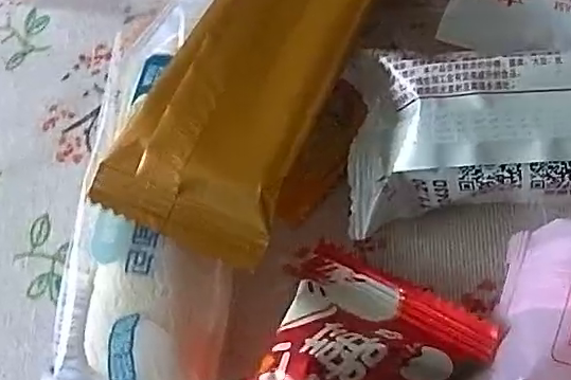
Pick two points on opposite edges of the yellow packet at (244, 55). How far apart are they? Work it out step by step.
Actual span: about 3.5 cm
Edges: (194, 29), (327, 98)
Span in pixels = sqrt((327 - 194)^2 + (98 - 29)^2) = 150 px
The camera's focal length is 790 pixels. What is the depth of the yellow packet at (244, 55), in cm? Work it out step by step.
Distance from the camera = focal length * actual span / span in pixels = 790 * 3.5 / 150 = 18.4 cm
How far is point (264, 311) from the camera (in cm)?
19.4
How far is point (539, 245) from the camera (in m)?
0.16
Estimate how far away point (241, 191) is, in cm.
16.8
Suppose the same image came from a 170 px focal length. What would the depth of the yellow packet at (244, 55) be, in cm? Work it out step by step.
Distance from the camera = focal length * actual span / span in pixels = 170 * 3.5 / 150 = 4.0 cm
